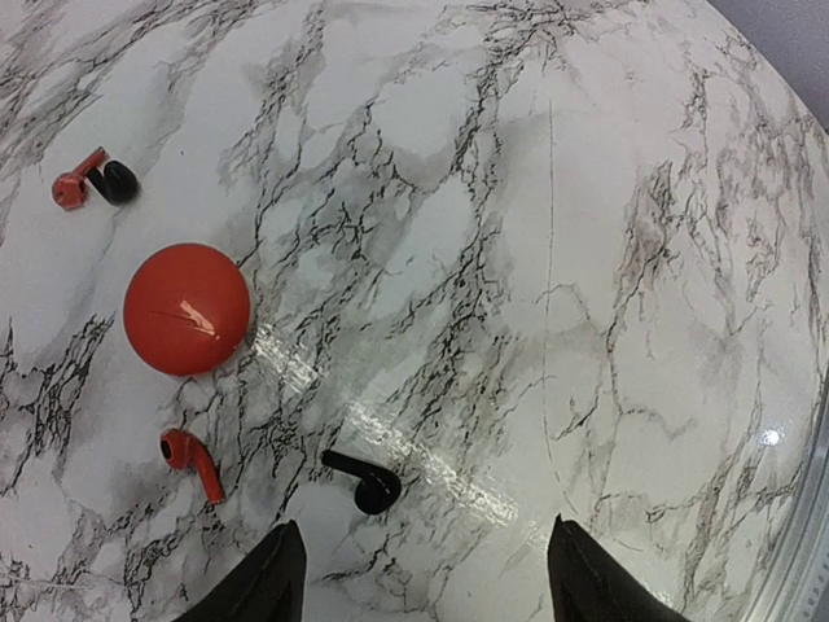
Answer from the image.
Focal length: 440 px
**Question:** Want to know: the black earbud at (117, 184) or the red earbud at (183, 450), nearer the gripper tips? Format: JSON
**Answer:** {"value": "red earbud"}

